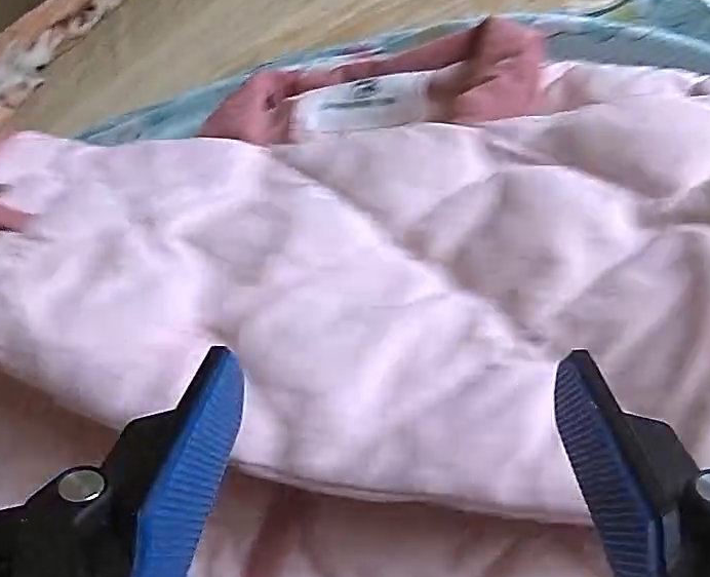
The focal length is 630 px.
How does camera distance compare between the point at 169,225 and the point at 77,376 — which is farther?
the point at 169,225

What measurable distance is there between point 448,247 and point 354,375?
0.215 feet

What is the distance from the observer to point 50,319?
8.99 inches

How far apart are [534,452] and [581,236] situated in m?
0.088

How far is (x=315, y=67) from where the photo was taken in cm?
49.4

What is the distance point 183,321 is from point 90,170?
0.124 metres

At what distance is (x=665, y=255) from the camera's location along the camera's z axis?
0.202 metres

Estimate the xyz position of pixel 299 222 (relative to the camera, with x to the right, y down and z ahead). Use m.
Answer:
(-0.023, -0.027, 0.255)

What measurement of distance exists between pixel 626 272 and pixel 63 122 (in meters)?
0.714

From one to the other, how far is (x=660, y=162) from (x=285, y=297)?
0.153 metres

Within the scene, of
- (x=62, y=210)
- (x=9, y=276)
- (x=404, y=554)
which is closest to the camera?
(x=404, y=554)

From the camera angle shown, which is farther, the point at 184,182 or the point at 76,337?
the point at 184,182

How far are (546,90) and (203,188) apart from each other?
187mm

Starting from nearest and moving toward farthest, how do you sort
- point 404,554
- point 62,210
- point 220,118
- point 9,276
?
point 404,554 → point 9,276 → point 62,210 → point 220,118

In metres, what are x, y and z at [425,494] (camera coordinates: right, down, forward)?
(0.020, 0.062, 0.182)

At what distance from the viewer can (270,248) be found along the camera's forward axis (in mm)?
248

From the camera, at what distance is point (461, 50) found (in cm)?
38.4

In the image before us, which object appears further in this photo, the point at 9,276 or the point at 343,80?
the point at 343,80

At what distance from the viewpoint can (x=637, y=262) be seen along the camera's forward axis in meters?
0.207

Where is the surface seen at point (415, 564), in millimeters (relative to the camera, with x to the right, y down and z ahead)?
(19, 94, 199)

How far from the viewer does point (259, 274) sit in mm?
240

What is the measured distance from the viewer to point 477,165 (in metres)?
0.259

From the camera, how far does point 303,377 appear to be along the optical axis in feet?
0.681
